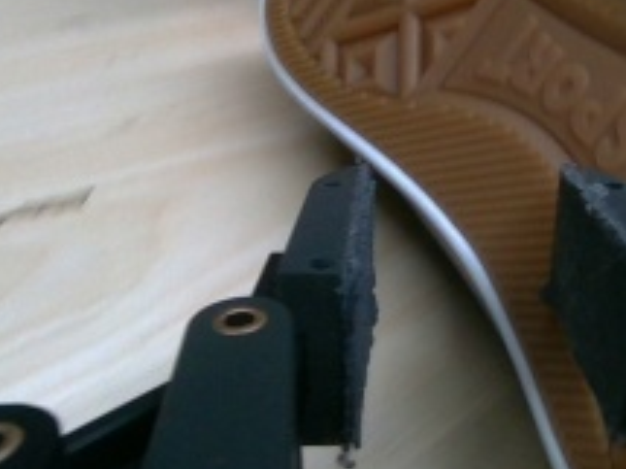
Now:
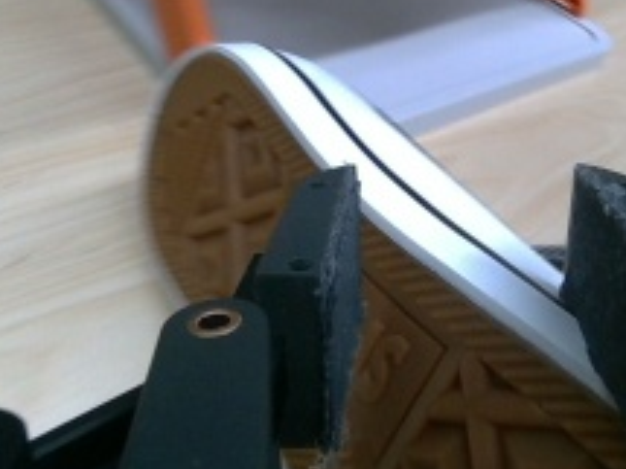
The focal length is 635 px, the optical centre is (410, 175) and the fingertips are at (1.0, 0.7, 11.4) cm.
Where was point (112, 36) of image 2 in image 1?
out of view
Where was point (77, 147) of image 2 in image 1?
[172, 28]
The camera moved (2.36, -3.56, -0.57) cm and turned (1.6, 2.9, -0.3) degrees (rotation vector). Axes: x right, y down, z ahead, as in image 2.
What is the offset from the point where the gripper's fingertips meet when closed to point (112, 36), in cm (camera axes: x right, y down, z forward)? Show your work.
Same point in image 1: out of view, so can't triangulate
Estimated depth ≈ 27.4 cm
Right of the camera = (x - centre x) × depth / focal length = (112 - 410) × 27.4 / 635 = -12.9 cm
Down from the camera = (y - centre y) × depth / focal length = (36 - 175) × 27.4 / 635 = -6.0 cm
Offset = (right, down, depth) - fingertips = (-12.9, -6.0, 27.4) - (1.0, 0.7, 11.4) = (-13.9, -6.7, 16.0) cm
Between the fingers? no
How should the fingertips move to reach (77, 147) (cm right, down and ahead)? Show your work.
Same point in image 1: (172, 28)
Lens distortion: small
With the camera's turn undone = (172, 28) rotated by (-1.6, -2.9, 0.3) degrees = (137, 42)
Parallax in y = 42 - 147 = -105 px
Pixels from centre = 42 - 175 = -133 px
Depth = (focal length × move down - pixels from centre × move ahead) / parallax = (635 × (-3.56) - (-133) × (-0.57)) / (-105) = (-2260.6 - 75.81) / (-105) = -2336.41 / (-105) = 22.3 cm
Right of the camera = (x - centre x) × depth / focal length = (77 - 410) × 22.3 / 635 = -11.7 cm
Down from the camera = (y - centre y) × depth / focal length = (147 - 175) × 22.3 / 635 = -1.0 cm
Offset = (right, down, depth) - fingertips = (-11.7, -1.0, 22.3) - (1.0, 0.7, 11.4) = (-12.7, -1.7, 10.9) cm
Between the fingers? no
